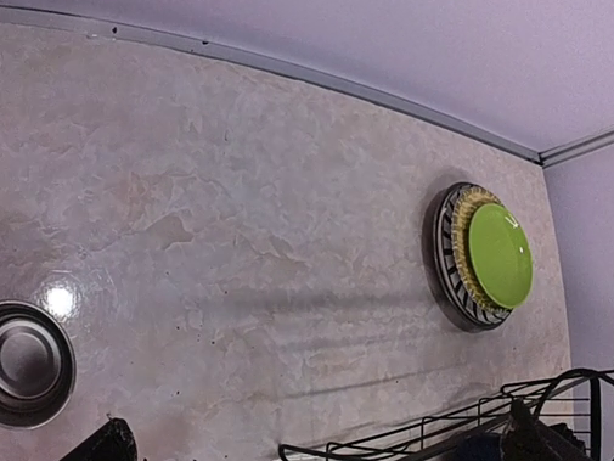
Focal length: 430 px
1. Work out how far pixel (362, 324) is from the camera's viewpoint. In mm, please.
455
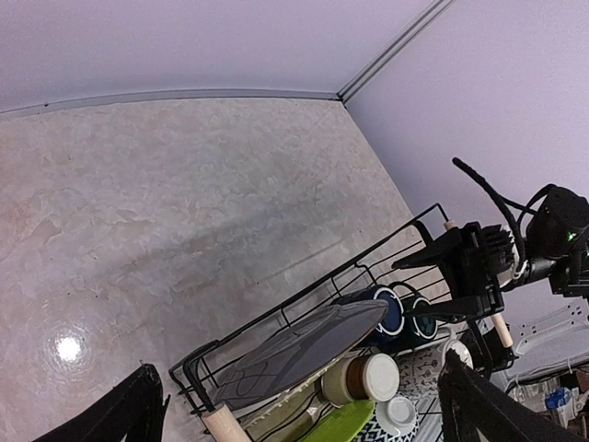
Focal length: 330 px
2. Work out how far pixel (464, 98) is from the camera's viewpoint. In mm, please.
707
